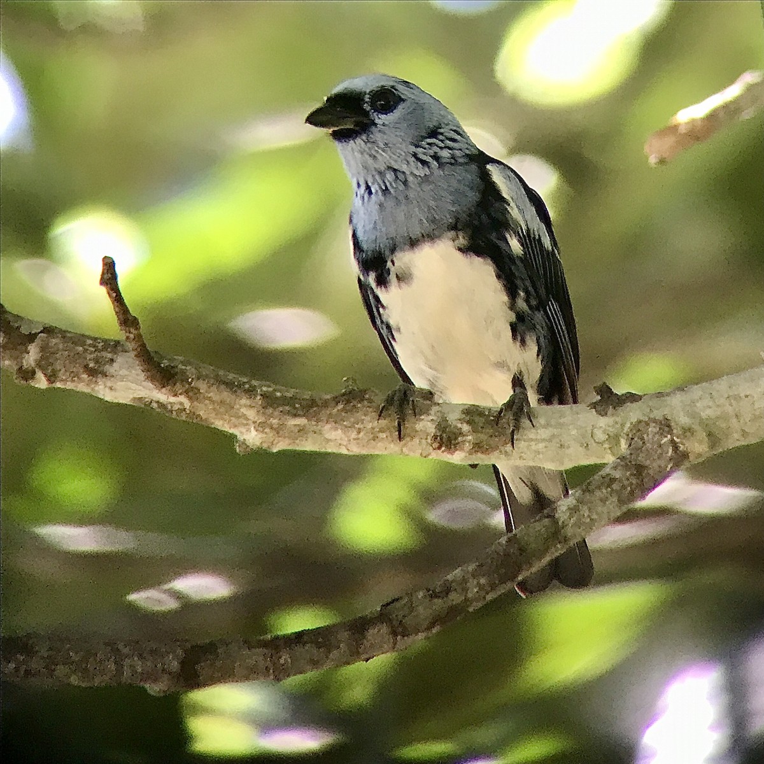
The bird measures 1.9 in across.
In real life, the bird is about 5.2 in long.
